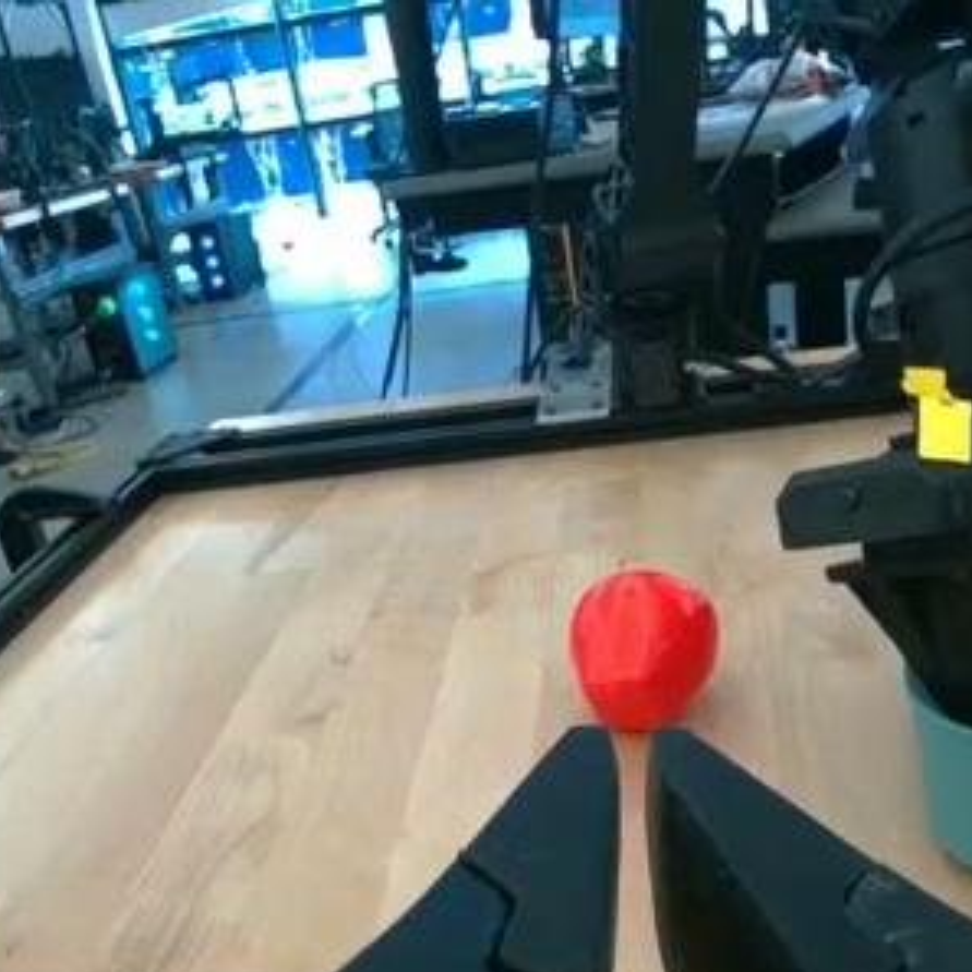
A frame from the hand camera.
### gripper aperture needed for the red fruit at pixel (643, 636) in cm?
about 5.7 cm

